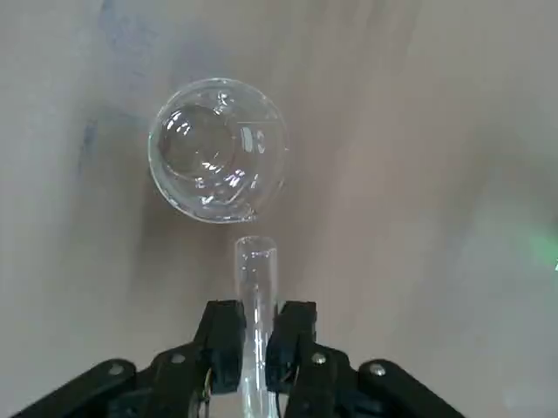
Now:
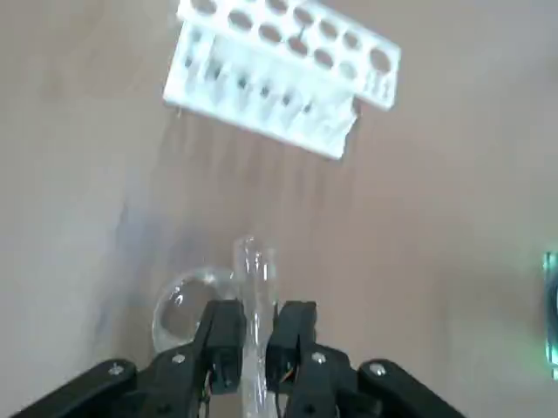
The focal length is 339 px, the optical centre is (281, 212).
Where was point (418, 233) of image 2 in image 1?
[477, 95]
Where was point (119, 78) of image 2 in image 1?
out of view
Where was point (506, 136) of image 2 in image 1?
out of view
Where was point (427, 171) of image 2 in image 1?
[516, 11]
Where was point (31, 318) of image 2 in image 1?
out of view
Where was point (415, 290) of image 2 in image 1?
[455, 162]
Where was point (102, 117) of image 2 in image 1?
out of view
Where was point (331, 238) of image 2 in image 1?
[377, 81]
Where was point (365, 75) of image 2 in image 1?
out of view
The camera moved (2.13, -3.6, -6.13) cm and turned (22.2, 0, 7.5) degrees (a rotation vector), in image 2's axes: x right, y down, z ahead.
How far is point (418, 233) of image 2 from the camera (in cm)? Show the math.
Match in image 1: (477, 95)
Lens distortion: small
With the camera's turn undone = (477, 95) rotated by (-22.2, 0, -7.5) degrees = (457, 208)
Shift in x = 457 - 418 = 39 px
Pixels from centre = 457 - 281 = 176 px
Depth = (focal length · move right - pixels from centre · move ahead) / shift = (339 · 2.13 - 176 · (-6.13)) / 39 = (722.07 - (-1078.88)) / 39 = 1800.95 / 39 = 46.2 cm
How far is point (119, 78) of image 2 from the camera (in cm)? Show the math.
Match in image 1: out of view, so can't triangulate
Depth ≈ 33.9 cm
